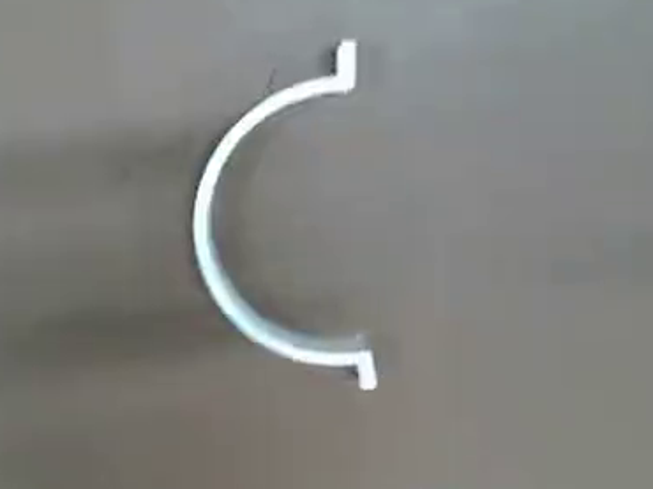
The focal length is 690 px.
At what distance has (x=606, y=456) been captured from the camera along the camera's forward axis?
0.442 meters

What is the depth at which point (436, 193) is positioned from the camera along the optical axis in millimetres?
388

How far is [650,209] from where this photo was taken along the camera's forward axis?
40.3 cm

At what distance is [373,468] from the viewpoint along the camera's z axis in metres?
0.429

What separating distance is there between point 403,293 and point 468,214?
58mm

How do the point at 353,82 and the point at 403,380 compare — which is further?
the point at 403,380

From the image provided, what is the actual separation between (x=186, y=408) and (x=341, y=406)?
9.4cm

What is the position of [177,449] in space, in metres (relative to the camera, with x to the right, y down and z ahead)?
(-0.093, 0.127, 0.414)

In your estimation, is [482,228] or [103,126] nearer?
[103,126]

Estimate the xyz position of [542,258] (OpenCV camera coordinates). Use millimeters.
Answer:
(123, 8, 404)

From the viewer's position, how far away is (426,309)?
406 millimetres

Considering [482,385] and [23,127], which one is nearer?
[23,127]

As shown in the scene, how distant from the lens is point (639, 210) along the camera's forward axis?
403 mm

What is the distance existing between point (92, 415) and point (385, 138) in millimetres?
239

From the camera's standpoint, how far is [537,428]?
0.432 meters

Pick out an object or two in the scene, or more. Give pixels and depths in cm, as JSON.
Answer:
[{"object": "large clamp", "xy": [205, 226], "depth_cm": 37.2}]

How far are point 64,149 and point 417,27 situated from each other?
19.9cm

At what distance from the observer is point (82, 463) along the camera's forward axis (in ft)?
1.347
